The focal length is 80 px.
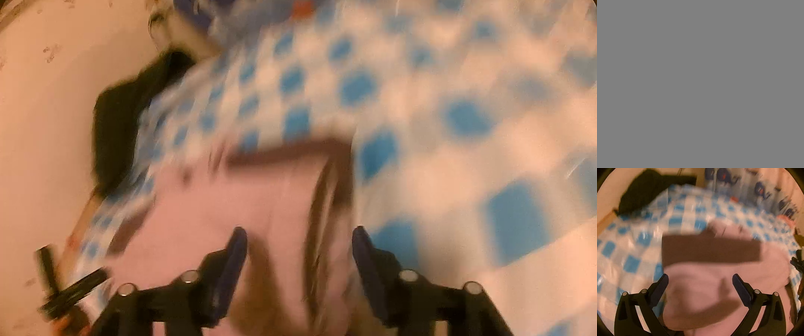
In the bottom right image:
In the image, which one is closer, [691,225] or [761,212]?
[691,225]

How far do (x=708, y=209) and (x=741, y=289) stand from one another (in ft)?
1.41

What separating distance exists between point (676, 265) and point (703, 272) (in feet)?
0.23

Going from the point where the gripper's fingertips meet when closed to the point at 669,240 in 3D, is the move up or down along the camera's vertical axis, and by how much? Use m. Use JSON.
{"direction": "up", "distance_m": 0.073}

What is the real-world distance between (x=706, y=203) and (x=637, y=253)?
0.44 m

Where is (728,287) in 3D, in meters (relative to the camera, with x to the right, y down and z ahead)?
(0.068, 0.084, 0.167)

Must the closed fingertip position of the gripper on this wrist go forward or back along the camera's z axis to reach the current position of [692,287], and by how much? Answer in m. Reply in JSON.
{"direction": "forward", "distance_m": 0.029}

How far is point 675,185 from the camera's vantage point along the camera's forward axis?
0.35m

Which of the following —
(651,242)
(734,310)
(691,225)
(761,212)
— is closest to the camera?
(734,310)

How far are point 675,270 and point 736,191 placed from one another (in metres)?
0.88

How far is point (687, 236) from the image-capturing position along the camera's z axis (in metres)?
0.23

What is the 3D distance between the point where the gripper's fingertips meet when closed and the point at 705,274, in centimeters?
5.6

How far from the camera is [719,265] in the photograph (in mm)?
201

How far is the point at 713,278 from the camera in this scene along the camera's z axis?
0.18 meters

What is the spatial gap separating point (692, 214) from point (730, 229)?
197 mm

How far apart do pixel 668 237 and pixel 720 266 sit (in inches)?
7.00

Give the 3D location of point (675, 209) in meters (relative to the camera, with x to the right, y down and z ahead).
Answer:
(-0.130, -0.228, 0.358)

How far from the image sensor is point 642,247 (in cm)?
23.1

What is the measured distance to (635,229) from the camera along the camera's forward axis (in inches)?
9.26

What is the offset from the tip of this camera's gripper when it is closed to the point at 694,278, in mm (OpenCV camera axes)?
(-12, 22, 43)

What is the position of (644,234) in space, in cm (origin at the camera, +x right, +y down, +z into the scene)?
(-22.0, -7.3, 25.6)

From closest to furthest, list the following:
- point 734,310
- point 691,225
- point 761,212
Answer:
point 734,310 → point 691,225 → point 761,212

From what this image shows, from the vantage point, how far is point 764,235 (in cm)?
37.9

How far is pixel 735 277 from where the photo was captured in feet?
0.34

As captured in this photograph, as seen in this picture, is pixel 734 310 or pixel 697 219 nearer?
pixel 734 310

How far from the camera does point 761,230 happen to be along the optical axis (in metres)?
0.40

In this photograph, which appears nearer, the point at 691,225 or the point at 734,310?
the point at 734,310
